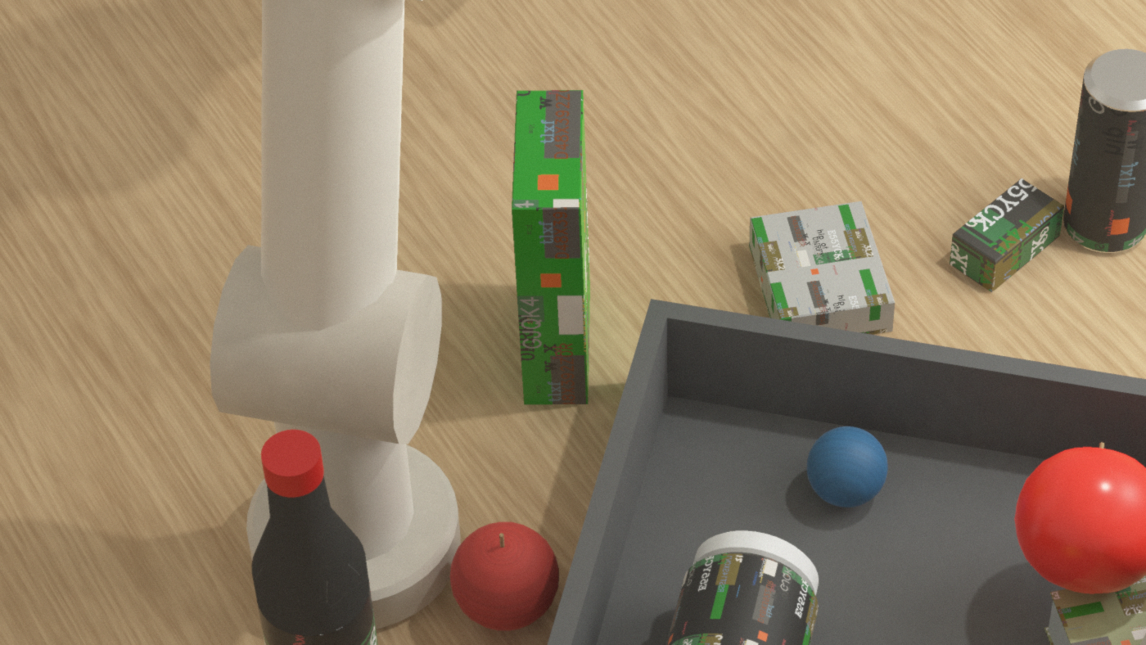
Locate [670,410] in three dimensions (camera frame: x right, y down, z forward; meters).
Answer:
(0.059, 0.053, 1.769)

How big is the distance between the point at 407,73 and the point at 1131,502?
2.064 ft

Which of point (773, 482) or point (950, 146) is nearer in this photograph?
point (773, 482)

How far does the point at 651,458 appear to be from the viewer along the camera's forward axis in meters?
1.745

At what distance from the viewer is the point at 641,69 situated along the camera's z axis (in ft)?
6.460

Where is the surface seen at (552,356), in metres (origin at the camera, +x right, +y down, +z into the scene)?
(-0.012, 0.020, 1.744)

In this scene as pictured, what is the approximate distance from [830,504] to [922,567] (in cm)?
6.9

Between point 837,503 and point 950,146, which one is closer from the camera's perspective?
point 837,503

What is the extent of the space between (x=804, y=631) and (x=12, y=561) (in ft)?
1.539

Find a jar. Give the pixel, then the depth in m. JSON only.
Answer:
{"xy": [746, 593], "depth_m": 1.585}

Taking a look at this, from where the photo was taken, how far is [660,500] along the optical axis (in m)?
1.725

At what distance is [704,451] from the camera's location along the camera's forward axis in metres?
1.748

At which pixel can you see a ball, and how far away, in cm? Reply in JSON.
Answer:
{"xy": [847, 466], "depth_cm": 168.4}

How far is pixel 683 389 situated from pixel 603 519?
0.544 feet

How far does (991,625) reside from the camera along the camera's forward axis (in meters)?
1.659

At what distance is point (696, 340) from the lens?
5.681ft

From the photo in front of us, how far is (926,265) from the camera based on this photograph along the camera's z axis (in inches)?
72.64

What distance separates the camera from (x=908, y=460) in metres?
1.739
